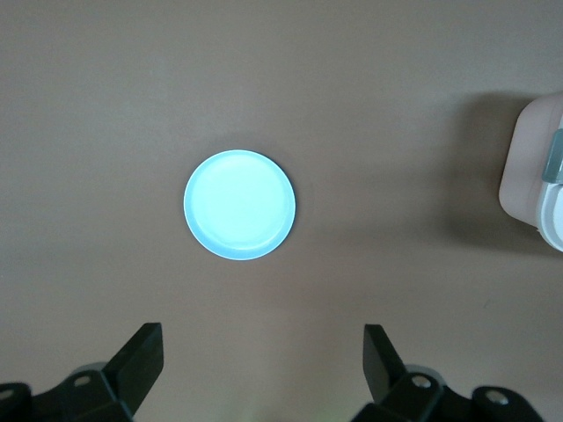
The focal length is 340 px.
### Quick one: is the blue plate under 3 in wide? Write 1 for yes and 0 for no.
0

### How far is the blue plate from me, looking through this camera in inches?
22.8

